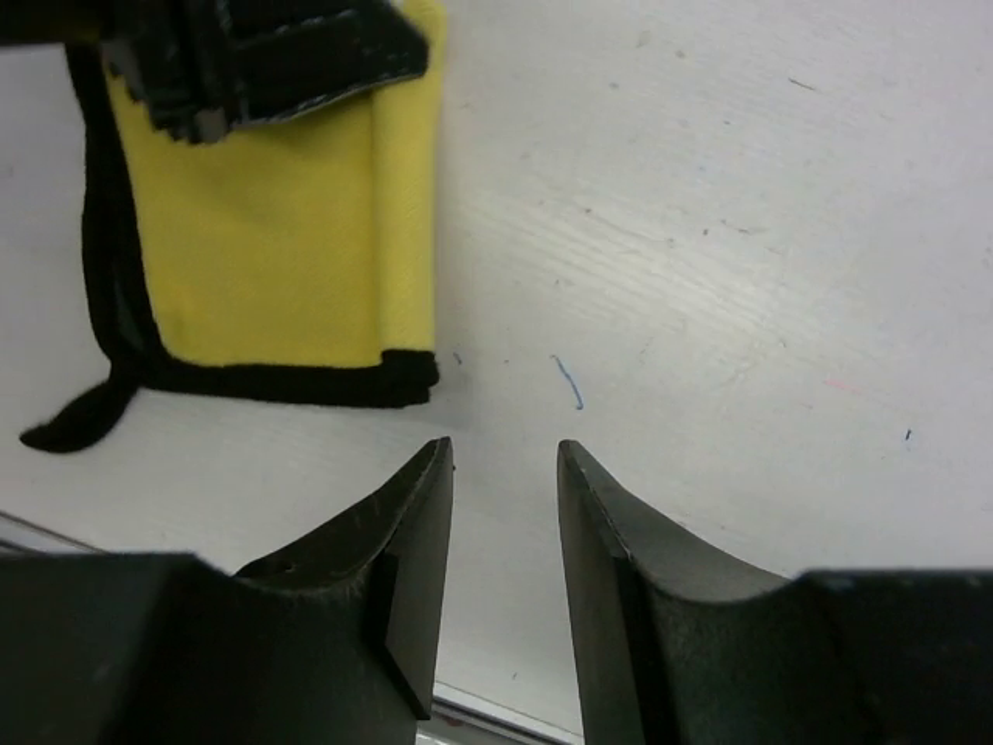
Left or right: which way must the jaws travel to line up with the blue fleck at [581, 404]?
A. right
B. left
A
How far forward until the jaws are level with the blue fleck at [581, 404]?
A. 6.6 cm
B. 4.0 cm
A
